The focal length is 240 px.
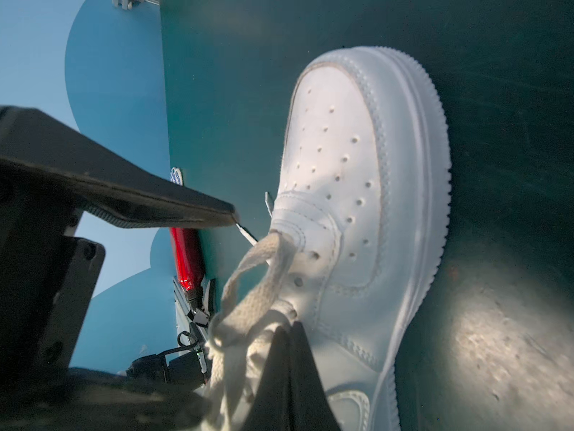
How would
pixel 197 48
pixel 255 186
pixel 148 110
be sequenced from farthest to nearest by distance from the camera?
1. pixel 148 110
2. pixel 197 48
3. pixel 255 186

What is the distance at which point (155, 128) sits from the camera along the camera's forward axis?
64.3 cm

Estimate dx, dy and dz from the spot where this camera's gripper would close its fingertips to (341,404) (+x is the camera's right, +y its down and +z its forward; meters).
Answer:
(0.024, 0.027, 0.004)

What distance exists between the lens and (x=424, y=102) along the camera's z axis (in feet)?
0.314

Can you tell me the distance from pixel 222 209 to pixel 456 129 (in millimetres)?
110

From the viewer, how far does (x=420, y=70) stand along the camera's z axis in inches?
4.04

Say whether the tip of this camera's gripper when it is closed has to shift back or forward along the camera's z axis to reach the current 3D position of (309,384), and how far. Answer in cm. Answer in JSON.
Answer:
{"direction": "back", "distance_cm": 2.9}

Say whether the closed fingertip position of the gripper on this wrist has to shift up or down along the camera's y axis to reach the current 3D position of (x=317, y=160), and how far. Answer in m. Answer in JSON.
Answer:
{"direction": "up", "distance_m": 0.064}

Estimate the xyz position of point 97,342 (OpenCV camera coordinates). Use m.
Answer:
(-0.519, 0.323, 0.683)

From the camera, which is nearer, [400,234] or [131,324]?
[400,234]

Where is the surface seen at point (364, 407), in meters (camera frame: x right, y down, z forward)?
(0.032, 0.074, 0.107)

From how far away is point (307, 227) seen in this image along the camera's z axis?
9.1cm

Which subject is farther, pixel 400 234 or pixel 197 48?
pixel 197 48

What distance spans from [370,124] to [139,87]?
717 millimetres

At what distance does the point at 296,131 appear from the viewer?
10.9 cm

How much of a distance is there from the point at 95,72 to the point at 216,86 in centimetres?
45.1

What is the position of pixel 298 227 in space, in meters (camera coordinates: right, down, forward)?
(0.004, 0.004, 0.092)

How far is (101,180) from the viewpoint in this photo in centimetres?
9.0

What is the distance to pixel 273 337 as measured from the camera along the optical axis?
8.8 cm

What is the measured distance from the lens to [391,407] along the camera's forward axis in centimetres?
15.0

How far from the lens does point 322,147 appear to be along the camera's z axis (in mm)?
96

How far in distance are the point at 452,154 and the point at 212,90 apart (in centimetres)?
32.3

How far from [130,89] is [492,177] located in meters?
0.749

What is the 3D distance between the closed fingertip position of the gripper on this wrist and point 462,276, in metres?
0.087

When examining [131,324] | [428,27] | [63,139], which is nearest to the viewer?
[63,139]

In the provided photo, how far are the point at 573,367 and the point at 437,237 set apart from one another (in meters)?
0.058
